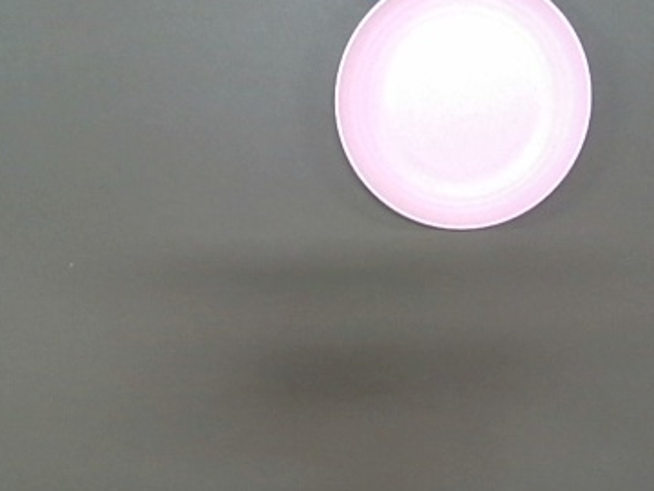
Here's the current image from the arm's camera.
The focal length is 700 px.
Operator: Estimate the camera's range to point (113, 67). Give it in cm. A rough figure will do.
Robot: Around 58 cm
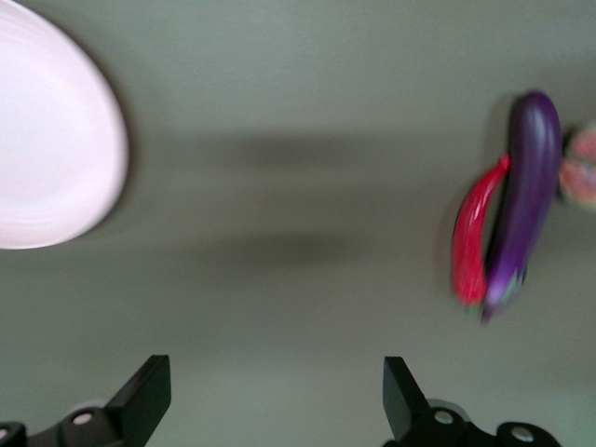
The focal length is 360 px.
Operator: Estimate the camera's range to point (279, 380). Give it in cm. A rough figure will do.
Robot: Around 43 cm
